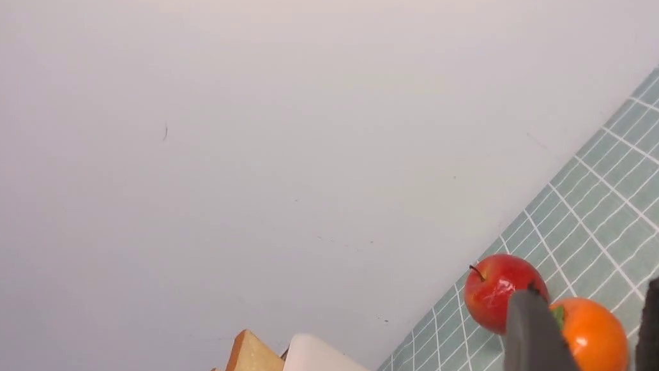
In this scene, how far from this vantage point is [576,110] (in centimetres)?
75.7

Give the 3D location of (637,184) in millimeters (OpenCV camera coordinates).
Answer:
(322, -1, 591)

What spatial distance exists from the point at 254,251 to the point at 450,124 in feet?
1.10

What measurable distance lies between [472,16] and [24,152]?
63.1cm

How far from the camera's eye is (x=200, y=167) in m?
0.82

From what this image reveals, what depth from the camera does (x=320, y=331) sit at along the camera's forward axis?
882 millimetres

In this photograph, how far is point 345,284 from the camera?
85.7 cm

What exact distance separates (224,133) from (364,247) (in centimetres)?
25.6

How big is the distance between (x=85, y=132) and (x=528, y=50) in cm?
60.3

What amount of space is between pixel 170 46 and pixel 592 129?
0.57 meters

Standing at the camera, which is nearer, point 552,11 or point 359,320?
point 552,11

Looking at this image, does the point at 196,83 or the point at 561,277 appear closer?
the point at 561,277

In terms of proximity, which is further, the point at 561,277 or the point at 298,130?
the point at 298,130

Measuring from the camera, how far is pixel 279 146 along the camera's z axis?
0.81 m

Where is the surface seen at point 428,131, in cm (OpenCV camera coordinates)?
(13.5, -7.4, 78.3)

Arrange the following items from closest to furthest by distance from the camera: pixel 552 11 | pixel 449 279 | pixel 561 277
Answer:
pixel 561 277 → pixel 552 11 → pixel 449 279

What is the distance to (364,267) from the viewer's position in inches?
33.39

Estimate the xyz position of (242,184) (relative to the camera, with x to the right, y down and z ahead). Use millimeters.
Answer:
(-122, -2, 824)

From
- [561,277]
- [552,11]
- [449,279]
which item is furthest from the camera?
[449,279]

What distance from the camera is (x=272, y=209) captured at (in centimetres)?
83.2

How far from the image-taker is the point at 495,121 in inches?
30.35

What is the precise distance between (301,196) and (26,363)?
1.689ft

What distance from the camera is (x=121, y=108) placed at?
80.3 centimetres
